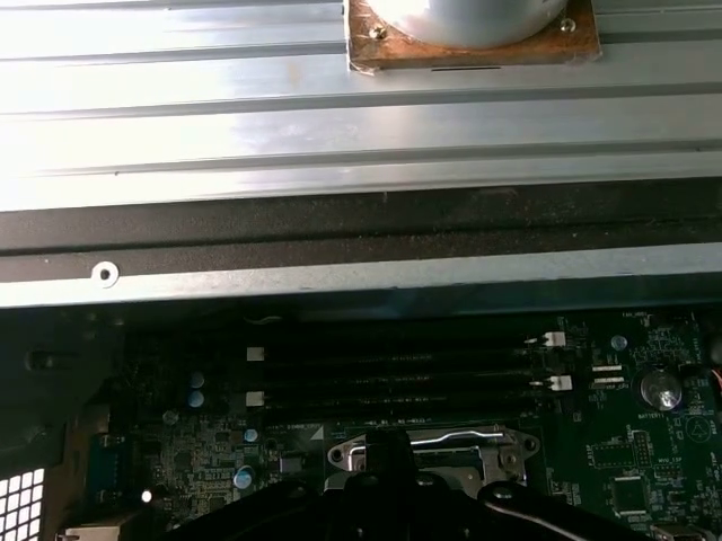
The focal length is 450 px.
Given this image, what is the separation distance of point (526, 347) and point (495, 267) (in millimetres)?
156

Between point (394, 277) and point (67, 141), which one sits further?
point (67, 141)

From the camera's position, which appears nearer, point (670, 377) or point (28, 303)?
point (28, 303)

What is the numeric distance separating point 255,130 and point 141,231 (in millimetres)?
210

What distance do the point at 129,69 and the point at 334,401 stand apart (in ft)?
0.806

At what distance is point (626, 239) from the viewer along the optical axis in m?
0.084

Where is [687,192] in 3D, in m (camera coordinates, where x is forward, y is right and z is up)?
(0.084, 0.062, 0.016)

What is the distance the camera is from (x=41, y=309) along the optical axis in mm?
86

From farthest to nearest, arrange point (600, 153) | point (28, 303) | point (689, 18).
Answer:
point (689, 18) > point (600, 153) > point (28, 303)

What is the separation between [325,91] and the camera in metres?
0.278

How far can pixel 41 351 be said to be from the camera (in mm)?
141

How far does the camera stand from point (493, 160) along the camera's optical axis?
268 mm

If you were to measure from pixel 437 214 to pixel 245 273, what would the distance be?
37 millimetres

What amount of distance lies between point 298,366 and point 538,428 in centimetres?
12.2

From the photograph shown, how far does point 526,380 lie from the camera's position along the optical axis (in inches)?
8.61

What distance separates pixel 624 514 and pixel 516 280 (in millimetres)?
194

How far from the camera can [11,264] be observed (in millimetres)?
83

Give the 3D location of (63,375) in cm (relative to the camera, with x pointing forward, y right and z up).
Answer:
(15.4, -10.4, -3.5)

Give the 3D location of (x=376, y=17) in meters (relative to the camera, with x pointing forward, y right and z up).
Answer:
(0.281, 0.009, 0.164)

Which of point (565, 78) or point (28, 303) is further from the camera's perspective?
point (565, 78)

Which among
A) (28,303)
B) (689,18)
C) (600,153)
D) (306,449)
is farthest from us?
(689,18)

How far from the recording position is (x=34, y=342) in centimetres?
13.8

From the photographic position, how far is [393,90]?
27.8 centimetres
